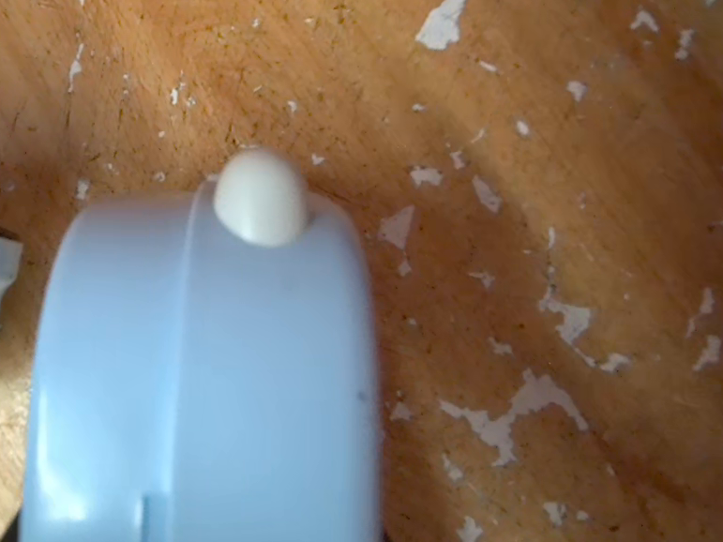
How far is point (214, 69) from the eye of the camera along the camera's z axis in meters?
0.160

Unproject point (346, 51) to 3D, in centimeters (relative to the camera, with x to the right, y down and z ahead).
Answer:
(-0.4, -5.5, 16.6)

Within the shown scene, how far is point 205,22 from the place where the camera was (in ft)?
0.521

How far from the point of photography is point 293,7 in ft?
0.534

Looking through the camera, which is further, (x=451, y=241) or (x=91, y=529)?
(x=451, y=241)

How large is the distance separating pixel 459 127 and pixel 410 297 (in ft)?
0.142

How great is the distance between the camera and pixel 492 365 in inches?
7.09

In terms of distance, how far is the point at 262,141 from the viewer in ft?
0.539

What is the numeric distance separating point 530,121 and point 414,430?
0.080 metres

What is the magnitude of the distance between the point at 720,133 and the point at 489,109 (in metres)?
0.057

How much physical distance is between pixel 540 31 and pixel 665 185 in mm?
48

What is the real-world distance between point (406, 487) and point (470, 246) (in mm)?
60

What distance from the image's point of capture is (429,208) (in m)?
0.174

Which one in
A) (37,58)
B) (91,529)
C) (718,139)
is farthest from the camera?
(718,139)

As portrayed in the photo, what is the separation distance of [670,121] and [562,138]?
0.027m

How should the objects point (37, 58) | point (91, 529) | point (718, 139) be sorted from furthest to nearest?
point (718, 139)
point (37, 58)
point (91, 529)

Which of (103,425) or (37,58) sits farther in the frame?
(37,58)

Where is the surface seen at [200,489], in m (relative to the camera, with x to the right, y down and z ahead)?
(-0.018, 0.022, 0.069)

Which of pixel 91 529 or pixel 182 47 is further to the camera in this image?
pixel 182 47

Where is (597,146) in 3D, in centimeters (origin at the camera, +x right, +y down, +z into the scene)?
(5.8, -3.1, 18.0)

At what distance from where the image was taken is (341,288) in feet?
0.261

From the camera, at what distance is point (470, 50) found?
172mm

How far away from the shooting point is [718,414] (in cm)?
19.1
